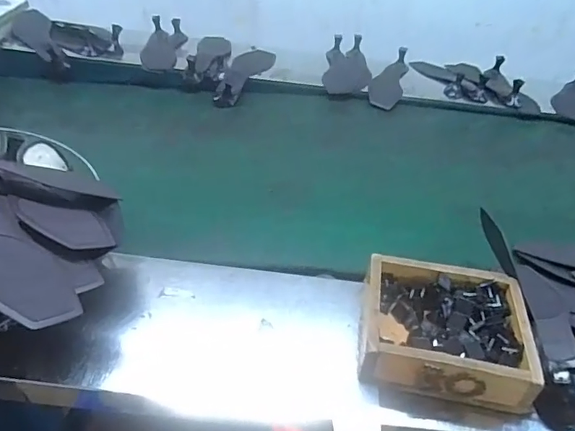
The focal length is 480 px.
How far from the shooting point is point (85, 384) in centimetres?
51.5

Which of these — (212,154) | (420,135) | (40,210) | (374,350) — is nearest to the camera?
(374,350)

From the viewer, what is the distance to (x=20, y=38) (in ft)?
3.627

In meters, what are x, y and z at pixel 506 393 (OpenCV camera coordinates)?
(0.223, 0.181, 0.486)

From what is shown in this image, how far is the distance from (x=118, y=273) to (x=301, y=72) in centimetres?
74.5

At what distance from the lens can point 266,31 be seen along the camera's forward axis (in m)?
1.973

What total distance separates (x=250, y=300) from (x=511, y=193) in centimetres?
52.4

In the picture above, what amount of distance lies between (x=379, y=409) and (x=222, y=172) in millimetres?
502

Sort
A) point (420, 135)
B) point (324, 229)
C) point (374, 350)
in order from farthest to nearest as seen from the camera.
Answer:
point (420, 135), point (324, 229), point (374, 350)

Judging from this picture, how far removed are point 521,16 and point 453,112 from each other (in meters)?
1.119

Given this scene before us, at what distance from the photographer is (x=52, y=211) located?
55.0cm

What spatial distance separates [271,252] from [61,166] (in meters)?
0.317

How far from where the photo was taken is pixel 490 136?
102.7cm

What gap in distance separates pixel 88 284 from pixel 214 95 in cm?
65.7

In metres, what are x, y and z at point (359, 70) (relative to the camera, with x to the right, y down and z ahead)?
(0.175, -0.354, 1.167)

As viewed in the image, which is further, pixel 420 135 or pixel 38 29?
pixel 38 29

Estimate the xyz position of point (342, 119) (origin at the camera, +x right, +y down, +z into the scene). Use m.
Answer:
(0.115, -0.202, 1.006)

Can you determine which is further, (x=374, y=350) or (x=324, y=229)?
(x=324, y=229)

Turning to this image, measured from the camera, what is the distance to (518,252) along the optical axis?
2.367 ft

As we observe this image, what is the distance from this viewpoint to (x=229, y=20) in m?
1.974

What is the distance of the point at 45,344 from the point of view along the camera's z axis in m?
0.542

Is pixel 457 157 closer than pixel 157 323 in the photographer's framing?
No

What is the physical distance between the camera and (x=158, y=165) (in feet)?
2.831
